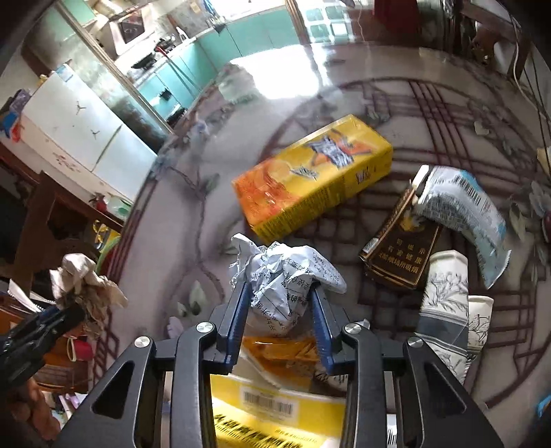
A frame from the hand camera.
Is the crumpled white printed paper at pixel (286, 279) out past 60 mm from the camera? Answer yes or no.
Yes
Tell me the depth offset from point (296, 348) to the orange juice carton at pixel (313, 176). Tell me briefly.
Estimated 45 mm.
Who's farther from the camera here, point (360, 226) or point (261, 114)? Tell me briefly.
Probably point (261, 114).
Tell me how far into the scene point (182, 105) sits, measured from the camera. Tell me briefly.
I'd estimate 1712 mm.
Could you estimate how far point (219, 364) is from the camera? Tell me briefly.
Close to 65 mm.
